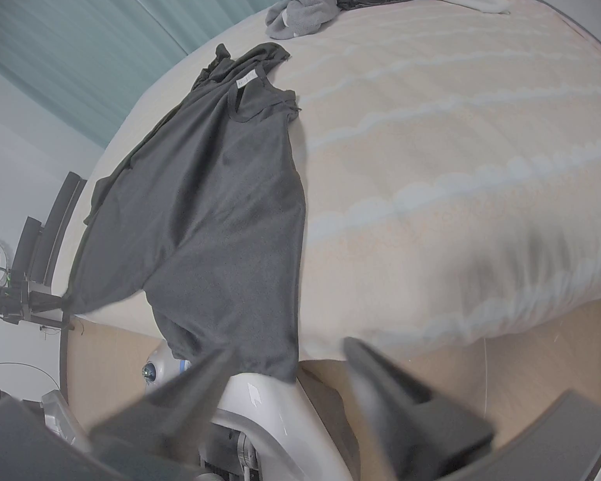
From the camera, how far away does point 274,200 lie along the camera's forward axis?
13.7cm

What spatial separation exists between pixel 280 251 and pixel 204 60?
0.763m

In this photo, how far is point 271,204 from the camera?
0.137 meters

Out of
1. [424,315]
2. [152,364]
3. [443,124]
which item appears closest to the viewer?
[424,315]

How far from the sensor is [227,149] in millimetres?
196

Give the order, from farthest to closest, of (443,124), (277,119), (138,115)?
(138,115), (277,119), (443,124)

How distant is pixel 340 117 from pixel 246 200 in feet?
0.354

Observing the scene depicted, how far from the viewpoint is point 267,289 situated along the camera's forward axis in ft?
0.396

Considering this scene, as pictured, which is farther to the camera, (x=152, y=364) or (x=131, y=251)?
(x=152, y=364)

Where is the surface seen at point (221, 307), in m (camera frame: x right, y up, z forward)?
(-0.055, -0.047, 0.131)

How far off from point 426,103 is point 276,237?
0.161 m

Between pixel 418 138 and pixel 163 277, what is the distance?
9.24 inches

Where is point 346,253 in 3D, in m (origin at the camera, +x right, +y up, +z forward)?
(0.027, -0.008, 0.118)

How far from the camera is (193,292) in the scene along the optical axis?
14.0 centimetres

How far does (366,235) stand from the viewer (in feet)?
0.384

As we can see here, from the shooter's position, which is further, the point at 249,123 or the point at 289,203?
the point at 249,123

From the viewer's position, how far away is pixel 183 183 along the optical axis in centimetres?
18.4

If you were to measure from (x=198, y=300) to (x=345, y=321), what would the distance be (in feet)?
0.349

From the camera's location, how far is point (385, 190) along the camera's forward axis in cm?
12.1

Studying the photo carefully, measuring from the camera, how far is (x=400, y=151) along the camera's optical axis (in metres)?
0.125

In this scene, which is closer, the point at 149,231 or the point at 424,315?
the point at 424,315

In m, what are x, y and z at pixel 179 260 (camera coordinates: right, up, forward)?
(-0.102, -0.017, 0.153)

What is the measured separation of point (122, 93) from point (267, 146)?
2193mm
